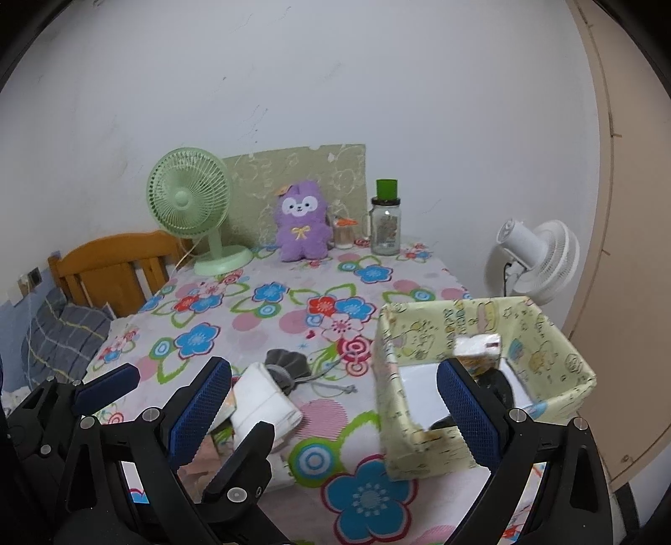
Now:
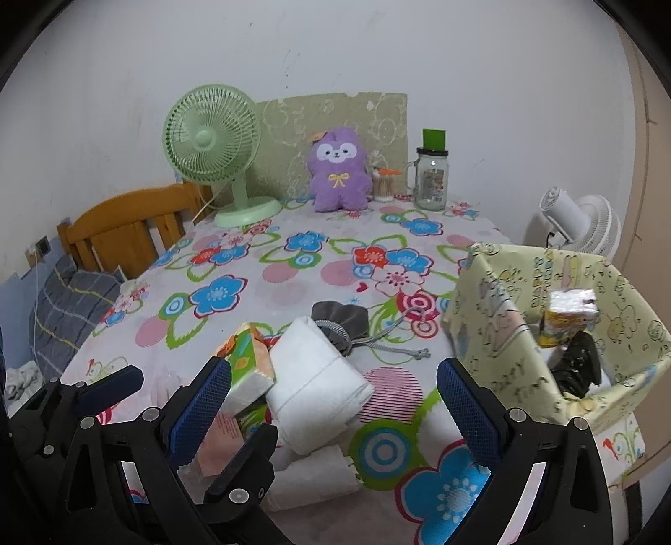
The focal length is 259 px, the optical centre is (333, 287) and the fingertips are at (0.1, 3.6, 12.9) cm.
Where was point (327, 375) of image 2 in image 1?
[268, 405]
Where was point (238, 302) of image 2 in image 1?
[213, 347]
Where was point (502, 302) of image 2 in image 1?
[386, 356]
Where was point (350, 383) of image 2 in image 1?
[283, 411]
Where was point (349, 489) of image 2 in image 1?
[283, 483]
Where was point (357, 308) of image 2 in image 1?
[298, 354]
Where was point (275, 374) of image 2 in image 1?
[236, 403]
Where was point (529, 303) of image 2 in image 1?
[445, 346]
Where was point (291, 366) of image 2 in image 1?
[246, 398]
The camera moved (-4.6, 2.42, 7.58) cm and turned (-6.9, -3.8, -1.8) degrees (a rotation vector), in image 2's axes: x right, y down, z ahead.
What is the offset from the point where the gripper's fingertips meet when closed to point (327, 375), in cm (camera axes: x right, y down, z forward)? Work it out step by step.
Match in image 1: (268, 405)
Lens distortion: too large to triangulate
Depth by eye ≈ 16.9 cm
Right of the camera ≈ -0.4 cm
Down from the camera ≈ 6.0 cm
Offset = (right, down, depth) - fingertips = (-0.4, 6.0, 16.9) - (0.1, 3.6, 12.9) = (-0.5, 2.4, 4.0) cm
Would closing now pinch that exact spot? no
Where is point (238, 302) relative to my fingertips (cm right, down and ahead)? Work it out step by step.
Match in image 1: (213, 347)
Lens distortion: too large to triangulate
Depth by eye ≈ 31.7 cm
Right of the camera ≈ -12.2 cm
Down from the camera ≈ 2.0 cm
Offset = (right, down, depth) - fingertips = (-12.2, 2.0, 31.7) - (0.1, 3.6, 12.9) = (-12.3, -1.6, 18.8) cm
Would closing now pinch that exact spot? no
